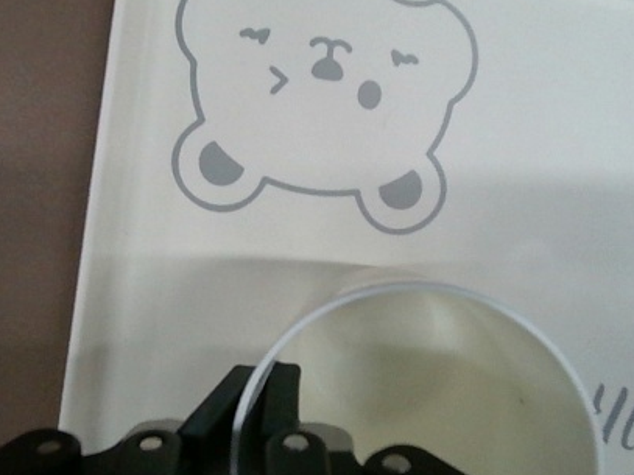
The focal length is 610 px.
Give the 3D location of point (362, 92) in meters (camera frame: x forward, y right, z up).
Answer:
(0.203, 0.015, 0.049)

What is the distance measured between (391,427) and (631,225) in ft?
0.372

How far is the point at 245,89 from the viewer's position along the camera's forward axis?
197mm

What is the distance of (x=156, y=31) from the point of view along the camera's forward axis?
0.624 ft

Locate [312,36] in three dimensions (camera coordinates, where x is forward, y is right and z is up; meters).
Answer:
(0.198, -0.002, 0.067)

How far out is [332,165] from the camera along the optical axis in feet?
0.669

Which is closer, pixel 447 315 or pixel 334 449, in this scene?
pixel 334 449

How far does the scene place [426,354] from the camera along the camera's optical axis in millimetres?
210

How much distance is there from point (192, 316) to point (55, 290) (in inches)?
1.81

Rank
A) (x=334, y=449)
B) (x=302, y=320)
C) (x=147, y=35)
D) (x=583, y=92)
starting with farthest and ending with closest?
1. (x=583, y=92)
2. (x=147, y=35)
3. (x=302, y=320)
4. (x=334, y=449)

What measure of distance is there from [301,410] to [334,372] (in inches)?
0.64

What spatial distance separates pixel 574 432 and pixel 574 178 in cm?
9.6

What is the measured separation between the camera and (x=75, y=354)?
0.618 ft

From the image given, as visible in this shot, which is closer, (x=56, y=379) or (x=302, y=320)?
(x=302, y=320)

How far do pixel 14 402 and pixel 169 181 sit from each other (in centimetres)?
8.9

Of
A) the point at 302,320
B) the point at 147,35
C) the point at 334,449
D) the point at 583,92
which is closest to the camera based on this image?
the point at 334,449

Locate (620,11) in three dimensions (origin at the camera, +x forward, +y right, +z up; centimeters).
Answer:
(21.4, 10.9, 8.1)

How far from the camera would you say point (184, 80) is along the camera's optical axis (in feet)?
0.635

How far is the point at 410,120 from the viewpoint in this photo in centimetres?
20.6

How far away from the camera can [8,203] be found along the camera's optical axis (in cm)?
19.3

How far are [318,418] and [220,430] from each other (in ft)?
0.264

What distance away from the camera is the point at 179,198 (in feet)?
0.647
